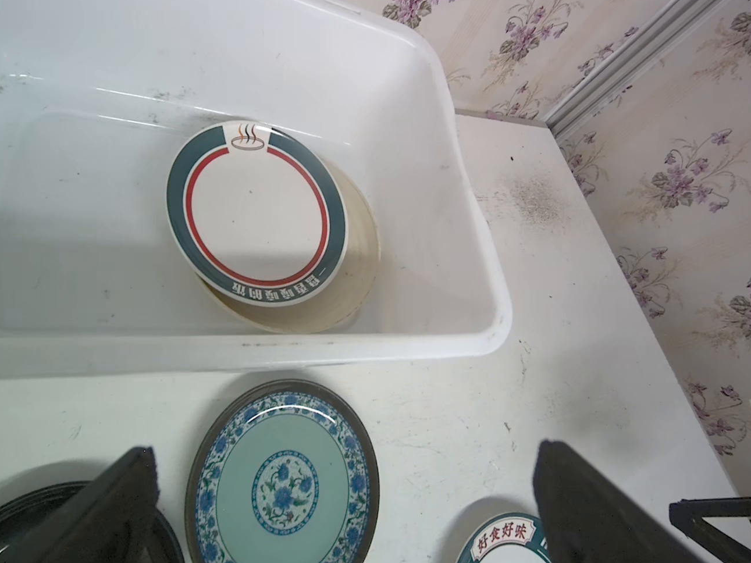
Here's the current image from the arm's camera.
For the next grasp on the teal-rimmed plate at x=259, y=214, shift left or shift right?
Left.
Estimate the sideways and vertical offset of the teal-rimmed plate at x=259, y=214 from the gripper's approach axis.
Left by 8.9 cm, down by 6.2 cm.
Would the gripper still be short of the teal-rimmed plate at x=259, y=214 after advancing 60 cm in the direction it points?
No.
